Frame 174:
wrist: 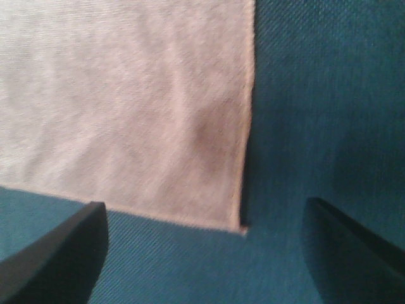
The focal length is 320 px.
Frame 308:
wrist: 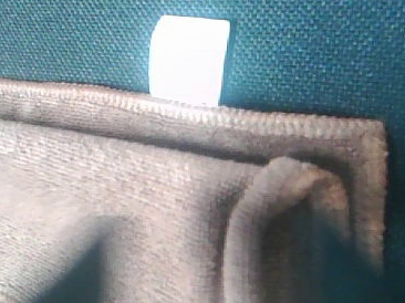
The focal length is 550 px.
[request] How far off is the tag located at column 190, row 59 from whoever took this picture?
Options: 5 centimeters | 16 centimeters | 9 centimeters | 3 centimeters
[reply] 16 centimeters
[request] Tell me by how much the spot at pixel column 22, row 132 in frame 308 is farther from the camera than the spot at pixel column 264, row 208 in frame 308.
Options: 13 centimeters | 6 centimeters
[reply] 6 centimeters
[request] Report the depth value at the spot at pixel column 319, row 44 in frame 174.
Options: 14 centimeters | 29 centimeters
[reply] 14 centimeters
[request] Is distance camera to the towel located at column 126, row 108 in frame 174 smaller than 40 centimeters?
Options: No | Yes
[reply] Yes
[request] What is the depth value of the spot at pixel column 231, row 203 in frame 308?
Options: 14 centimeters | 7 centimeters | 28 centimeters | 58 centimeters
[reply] 14 centimeters
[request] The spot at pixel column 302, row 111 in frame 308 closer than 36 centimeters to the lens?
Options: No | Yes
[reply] Yes
